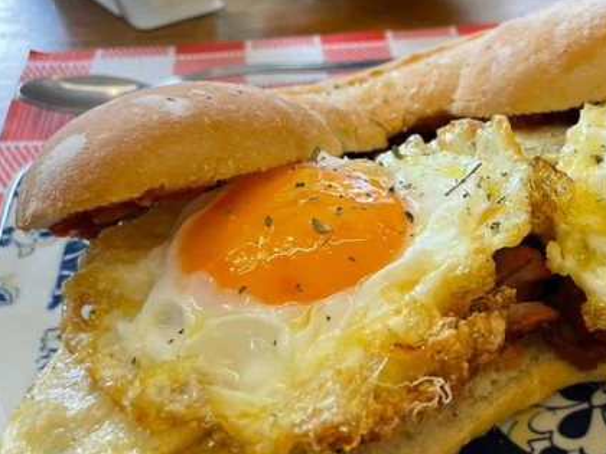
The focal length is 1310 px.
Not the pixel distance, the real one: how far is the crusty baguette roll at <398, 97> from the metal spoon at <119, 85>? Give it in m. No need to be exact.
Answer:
0.13
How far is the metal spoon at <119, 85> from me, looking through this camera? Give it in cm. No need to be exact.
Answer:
51
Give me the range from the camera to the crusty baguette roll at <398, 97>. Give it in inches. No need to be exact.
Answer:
18
